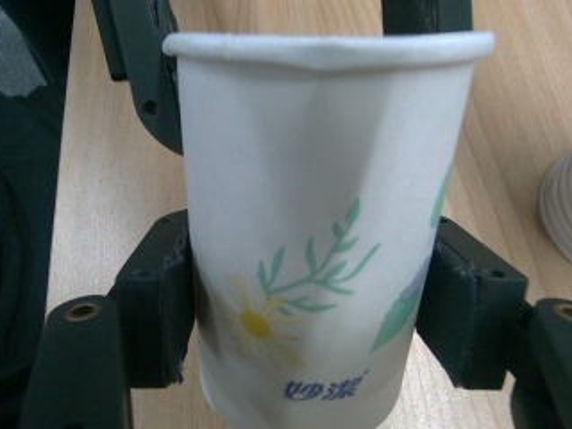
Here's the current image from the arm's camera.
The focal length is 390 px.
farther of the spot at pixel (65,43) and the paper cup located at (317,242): the spot at pixel (65,43)
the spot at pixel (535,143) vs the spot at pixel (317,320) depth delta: 14.2 centimetres
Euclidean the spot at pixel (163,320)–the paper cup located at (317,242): 3.1 centimetres
